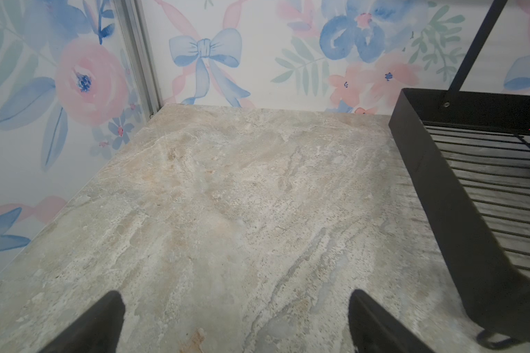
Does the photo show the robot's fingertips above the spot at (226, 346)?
yes
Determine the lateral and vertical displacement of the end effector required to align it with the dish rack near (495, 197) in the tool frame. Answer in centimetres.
29.8 right, then 5.6 down
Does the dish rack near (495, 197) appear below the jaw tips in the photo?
no
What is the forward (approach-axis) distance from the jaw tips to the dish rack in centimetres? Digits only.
15.7
